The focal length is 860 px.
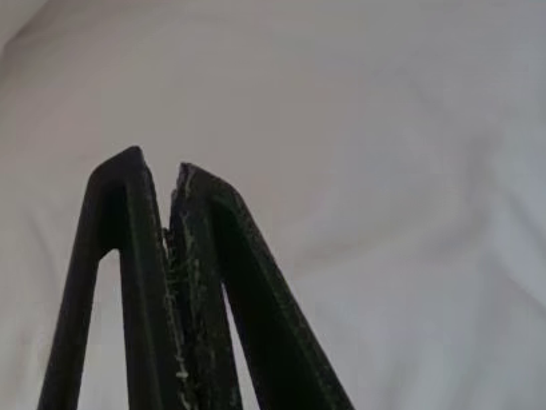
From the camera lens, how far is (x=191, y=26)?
47.5 cm

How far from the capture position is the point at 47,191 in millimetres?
420

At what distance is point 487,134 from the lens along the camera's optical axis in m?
0.43

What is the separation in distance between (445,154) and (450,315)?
84 mm

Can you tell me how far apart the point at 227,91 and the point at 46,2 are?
0.11 m

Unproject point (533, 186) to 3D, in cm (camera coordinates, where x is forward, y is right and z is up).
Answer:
(41.7, 11.4, 0.8)

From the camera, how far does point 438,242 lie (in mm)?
402

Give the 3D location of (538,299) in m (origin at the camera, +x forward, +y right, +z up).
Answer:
(0.386, 0.108, -0.040)

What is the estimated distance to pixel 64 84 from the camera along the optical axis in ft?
1.49

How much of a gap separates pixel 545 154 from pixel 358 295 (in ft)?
0.37

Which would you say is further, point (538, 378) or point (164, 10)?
point (164, 10)

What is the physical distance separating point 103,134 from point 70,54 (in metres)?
0.06

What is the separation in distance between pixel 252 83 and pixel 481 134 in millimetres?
113

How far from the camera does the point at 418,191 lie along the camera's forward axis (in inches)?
16.43

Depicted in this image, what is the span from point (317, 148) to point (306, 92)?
0.04 meters

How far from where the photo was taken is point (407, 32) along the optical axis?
469 mm

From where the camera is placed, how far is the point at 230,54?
0.47m

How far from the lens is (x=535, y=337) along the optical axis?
37.6cm

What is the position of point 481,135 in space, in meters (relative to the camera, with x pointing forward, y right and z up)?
(0.434, 0.095, 0.032)
